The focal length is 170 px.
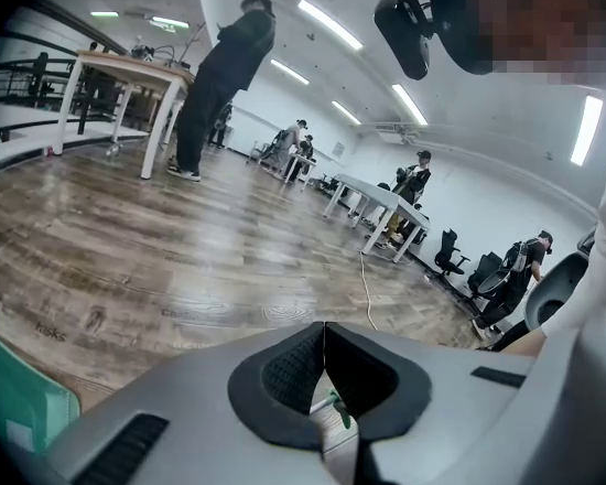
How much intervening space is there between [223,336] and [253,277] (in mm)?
309

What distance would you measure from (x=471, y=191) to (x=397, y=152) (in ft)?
9.103

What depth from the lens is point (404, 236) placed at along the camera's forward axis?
3.628m

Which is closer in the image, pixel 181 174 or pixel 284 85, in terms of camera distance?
pixel 181 174

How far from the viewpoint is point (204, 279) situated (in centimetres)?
57.1

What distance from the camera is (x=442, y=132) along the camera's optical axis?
9.565 ft

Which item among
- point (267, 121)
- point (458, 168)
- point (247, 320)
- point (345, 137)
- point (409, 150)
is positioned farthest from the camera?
point (345, 137)

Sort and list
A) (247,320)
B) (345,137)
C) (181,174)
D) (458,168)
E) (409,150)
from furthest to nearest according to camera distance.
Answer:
(345,137) → (409,150) → (458,168) → (181,174) → (247,320)

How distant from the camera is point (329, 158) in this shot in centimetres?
607.4

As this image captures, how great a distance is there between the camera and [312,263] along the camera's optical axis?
1.065m

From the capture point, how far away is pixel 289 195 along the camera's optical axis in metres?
2.755

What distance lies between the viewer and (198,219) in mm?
869

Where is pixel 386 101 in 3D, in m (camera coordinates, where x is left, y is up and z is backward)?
(-2.252, 4.011, -3.480)

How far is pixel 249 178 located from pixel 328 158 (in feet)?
15.093

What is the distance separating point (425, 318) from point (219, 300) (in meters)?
1.480

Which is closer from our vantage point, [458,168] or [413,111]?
[413,111]

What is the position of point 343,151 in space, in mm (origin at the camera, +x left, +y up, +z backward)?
(-1559, 3678, -6044)

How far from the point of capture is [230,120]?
4783 millimetres

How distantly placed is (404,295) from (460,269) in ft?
7.630

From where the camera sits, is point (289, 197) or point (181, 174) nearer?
point (181, 174)

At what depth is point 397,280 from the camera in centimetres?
157.2

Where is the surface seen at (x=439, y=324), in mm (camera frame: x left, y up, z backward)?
(-1162, -734, -1087)

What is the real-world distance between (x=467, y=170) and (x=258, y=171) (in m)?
5.068
